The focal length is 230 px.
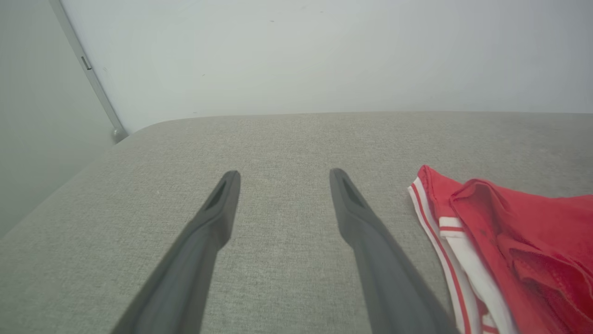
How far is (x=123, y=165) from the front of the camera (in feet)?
1.133

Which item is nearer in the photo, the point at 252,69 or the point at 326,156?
the point at 326,156

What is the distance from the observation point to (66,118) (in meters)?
0.579

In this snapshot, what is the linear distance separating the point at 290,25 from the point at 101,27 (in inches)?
20.19

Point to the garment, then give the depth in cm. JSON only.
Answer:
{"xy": [509, 232], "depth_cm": 15.5}

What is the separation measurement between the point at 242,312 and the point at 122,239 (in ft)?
0.498

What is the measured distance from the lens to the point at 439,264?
0.183 metres

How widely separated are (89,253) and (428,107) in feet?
2.424

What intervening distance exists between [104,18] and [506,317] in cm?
90.2

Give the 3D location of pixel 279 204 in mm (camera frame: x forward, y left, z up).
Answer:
(246, 18, -50)

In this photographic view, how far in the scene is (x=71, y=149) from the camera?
23.34 inches

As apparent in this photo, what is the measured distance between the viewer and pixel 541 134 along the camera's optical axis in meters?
0.335

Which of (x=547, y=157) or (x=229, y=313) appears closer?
(x=229, y=313)

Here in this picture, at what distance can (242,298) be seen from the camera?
17.5cm

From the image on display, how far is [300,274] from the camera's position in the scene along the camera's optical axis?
0.609ft

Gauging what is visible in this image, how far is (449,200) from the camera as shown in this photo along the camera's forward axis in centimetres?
19.4

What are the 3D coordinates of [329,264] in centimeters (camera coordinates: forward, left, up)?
(19.1, -2.8, -9.0)

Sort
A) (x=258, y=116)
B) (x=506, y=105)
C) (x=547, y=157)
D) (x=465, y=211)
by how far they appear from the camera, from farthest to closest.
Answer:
(x=506, y=105), (x=258, y=116), (x=547, y=157), (x=465, y=211)
